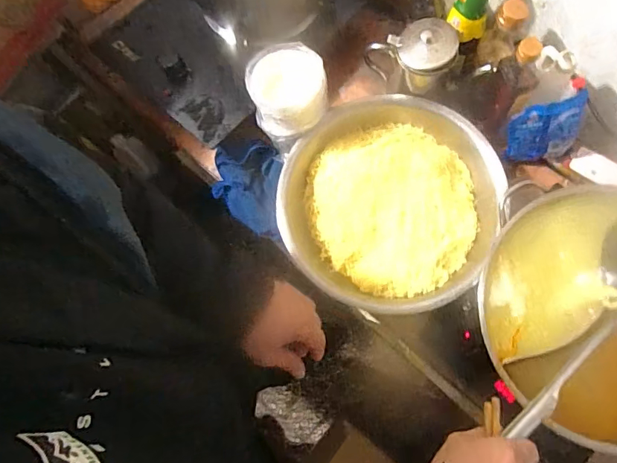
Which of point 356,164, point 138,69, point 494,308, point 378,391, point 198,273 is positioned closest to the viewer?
point 198,273

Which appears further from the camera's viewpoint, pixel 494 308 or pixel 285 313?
pixel 494 308

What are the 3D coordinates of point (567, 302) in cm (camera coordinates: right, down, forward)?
(35.8, 9.8, 58.6)

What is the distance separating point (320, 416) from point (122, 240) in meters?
1.141

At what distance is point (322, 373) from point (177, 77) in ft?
3.101

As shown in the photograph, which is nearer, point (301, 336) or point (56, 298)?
point (56, 298)

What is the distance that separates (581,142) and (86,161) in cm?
77.0

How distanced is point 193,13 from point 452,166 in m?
0.539

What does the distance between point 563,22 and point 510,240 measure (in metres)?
0.351

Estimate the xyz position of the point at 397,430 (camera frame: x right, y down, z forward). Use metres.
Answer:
(0.260, 0.569, 1.299)

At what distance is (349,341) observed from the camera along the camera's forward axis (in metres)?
1.426

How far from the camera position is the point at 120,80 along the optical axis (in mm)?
882

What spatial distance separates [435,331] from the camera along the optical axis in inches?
27.90

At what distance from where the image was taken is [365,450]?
1.176 m

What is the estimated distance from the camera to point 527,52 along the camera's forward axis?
0.587 m

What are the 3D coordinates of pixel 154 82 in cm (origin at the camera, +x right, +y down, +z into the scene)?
(-27.9, -27.7, 85.9)

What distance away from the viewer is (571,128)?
681 mm

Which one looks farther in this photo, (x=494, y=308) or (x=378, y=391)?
(x=378, y=391)

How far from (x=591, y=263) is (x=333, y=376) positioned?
3.113 ft

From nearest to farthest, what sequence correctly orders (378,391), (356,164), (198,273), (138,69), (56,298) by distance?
(56,298)
(198,273)
(356,164)
(138,69)
(378,391)

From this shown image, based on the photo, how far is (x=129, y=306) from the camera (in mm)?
340

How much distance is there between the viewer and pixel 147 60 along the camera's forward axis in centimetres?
84.1

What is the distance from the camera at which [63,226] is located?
291 mm
